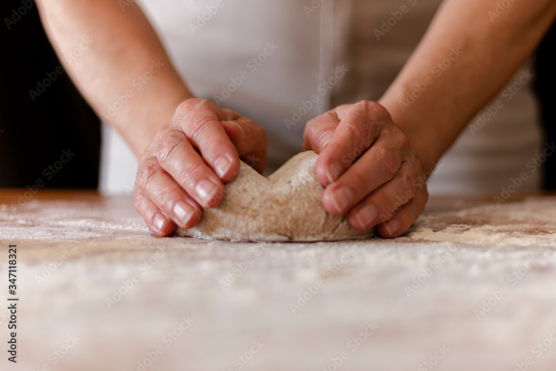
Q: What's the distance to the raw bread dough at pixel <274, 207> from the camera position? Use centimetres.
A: 36.8
